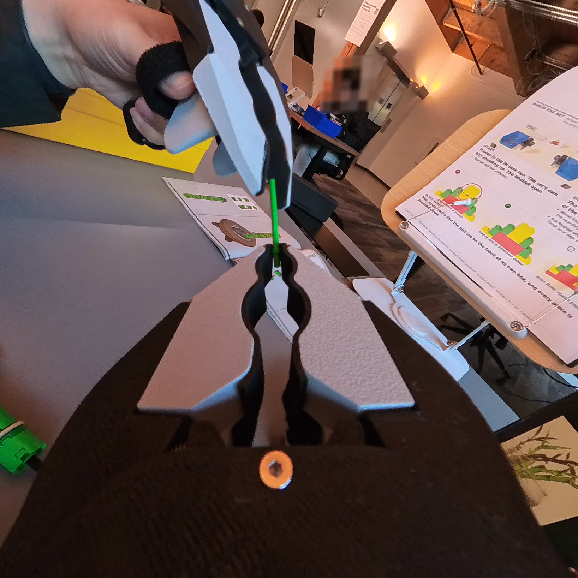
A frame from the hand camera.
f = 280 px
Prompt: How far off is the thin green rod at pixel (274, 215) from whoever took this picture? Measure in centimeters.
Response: 14.2 cm

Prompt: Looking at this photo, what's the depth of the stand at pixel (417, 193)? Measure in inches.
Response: 17.7 in

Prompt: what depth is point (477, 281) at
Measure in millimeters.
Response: 384 mm

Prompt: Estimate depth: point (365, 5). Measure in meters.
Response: 2.793 m

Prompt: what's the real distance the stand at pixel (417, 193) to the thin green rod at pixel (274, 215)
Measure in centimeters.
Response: 39.0 cm

